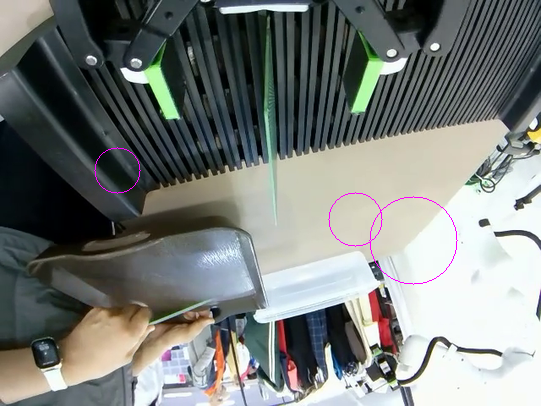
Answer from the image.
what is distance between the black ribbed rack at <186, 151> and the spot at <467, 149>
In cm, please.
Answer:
39.6 cm
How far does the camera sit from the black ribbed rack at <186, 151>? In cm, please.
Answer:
24.1 cm
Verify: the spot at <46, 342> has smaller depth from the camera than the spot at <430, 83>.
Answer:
no
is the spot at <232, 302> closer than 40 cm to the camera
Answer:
no
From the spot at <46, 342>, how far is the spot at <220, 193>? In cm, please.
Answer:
28.7 cm
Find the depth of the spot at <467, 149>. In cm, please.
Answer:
38.8 cm
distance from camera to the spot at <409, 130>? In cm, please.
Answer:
28.1 cm
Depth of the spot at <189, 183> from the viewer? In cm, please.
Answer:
31.1 cm
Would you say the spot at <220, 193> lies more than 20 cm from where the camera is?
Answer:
yes
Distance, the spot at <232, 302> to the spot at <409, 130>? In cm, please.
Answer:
47.6 cm
